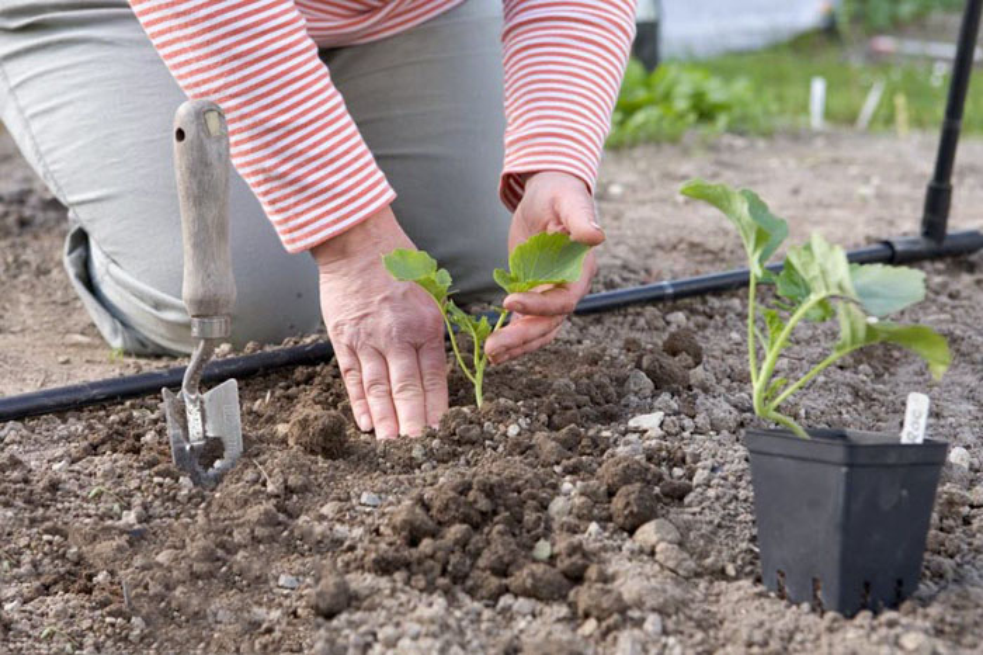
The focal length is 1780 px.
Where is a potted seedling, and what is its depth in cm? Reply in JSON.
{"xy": [830, 475], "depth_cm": 96.8}
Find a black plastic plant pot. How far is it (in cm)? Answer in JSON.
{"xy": [843, 515], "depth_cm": 96.7}
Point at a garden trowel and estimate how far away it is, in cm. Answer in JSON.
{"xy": [205, 294], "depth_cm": 111.9}
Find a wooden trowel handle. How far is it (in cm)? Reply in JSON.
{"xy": [205, 212], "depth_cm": 111.4}
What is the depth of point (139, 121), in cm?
150.9
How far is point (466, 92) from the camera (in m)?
1.65
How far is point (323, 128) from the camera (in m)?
1.22
